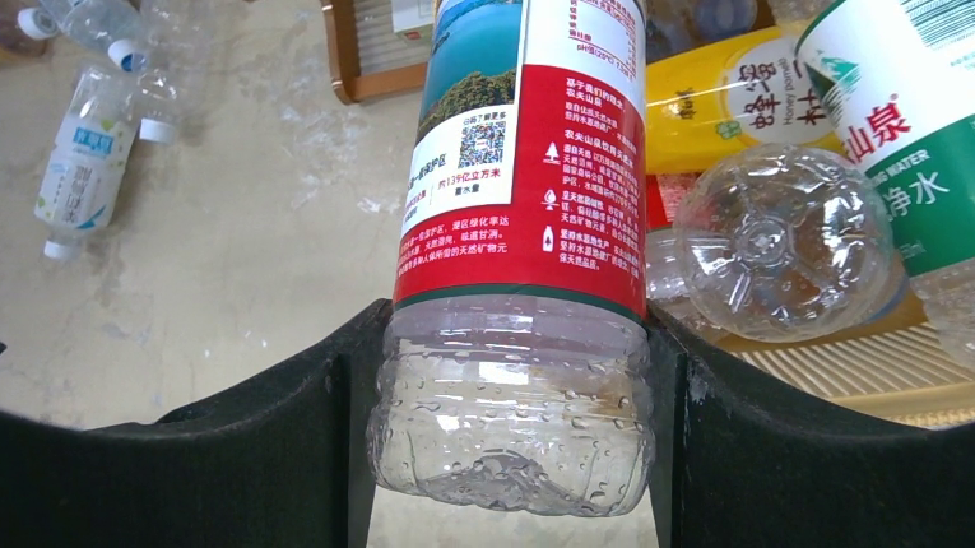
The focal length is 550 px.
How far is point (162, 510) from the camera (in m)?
0.054
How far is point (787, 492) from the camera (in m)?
0.060
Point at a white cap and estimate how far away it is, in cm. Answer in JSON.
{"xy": [37, 24], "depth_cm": 58.8}
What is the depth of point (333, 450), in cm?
9.3
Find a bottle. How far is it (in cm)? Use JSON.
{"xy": [510, 419], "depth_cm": 9.6}
